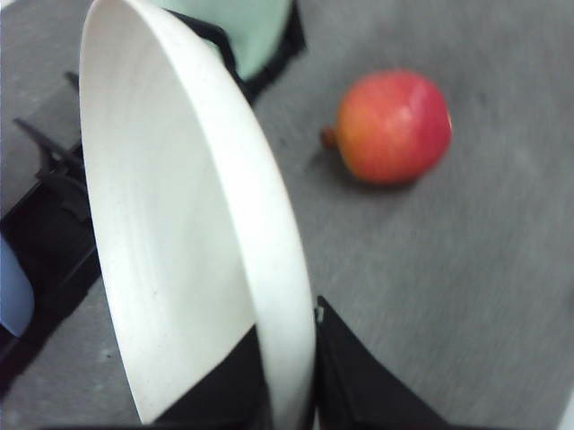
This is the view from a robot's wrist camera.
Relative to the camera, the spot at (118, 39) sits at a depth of 15.8 cm.
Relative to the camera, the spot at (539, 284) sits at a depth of 26.1 cm.
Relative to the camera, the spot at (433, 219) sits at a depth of 29.5 cm.
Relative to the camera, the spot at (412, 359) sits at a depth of 25.6 cm.
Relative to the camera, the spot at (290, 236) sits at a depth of 8.2 cm.
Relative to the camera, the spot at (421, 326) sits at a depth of 26.3 cm.
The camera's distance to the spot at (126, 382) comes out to 29.0 cm.
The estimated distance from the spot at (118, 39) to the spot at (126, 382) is 23.4 cm.
